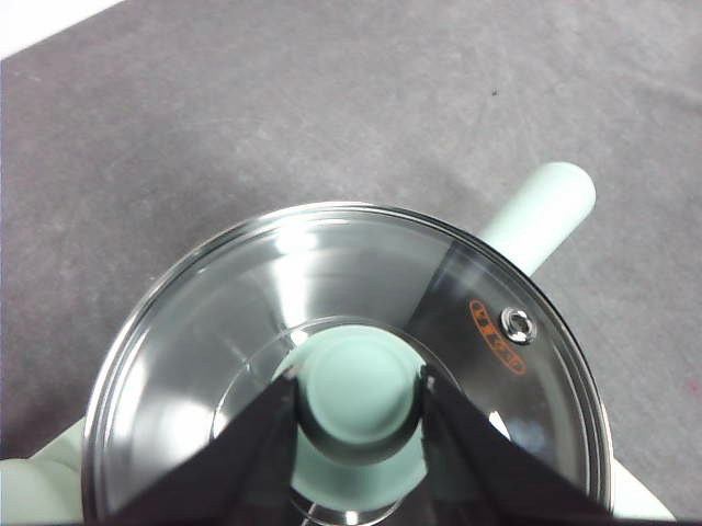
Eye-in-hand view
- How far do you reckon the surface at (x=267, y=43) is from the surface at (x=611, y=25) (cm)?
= 31.0
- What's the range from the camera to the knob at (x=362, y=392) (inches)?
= 4.2
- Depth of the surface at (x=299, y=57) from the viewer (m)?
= 0.416
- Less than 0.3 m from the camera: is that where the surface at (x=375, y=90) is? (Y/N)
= N
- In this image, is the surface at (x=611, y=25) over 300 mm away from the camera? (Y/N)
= Y
